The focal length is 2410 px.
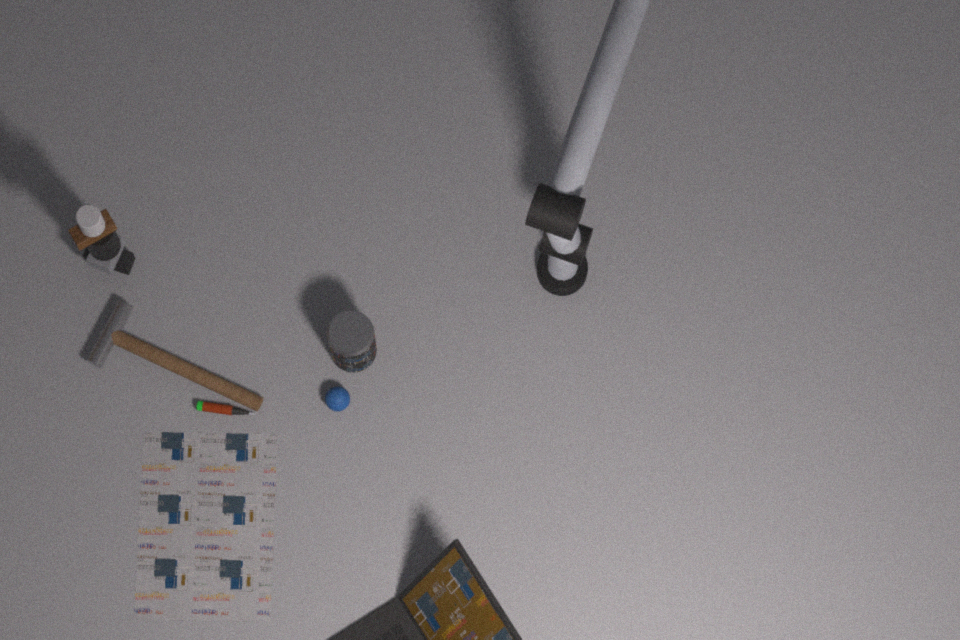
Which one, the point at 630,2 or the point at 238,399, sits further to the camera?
the point at 238,399

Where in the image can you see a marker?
(221, 409)

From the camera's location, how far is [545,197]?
3.293 metres

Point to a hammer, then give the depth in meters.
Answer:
(163, 359), 3.808 meters

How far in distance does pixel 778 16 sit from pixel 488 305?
69.2 cm

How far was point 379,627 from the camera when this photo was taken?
146.02 inches

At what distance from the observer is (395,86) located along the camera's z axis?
12.995ft

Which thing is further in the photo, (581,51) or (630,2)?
(581,51)

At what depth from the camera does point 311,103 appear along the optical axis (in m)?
3.952

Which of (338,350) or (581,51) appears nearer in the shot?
(338,350)

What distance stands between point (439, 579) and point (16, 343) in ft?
2.602

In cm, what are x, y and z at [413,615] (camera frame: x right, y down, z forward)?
(-10.2, 45.3, 370.4)

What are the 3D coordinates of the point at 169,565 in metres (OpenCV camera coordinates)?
(-0.482, 0.381, 3.745)

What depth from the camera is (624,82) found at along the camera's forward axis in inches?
156.08

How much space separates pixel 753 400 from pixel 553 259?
1.291 feet

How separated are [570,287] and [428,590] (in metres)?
0.542

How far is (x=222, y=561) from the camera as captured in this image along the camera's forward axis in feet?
12.295

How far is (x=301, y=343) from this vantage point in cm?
384.3

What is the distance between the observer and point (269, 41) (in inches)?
156.75
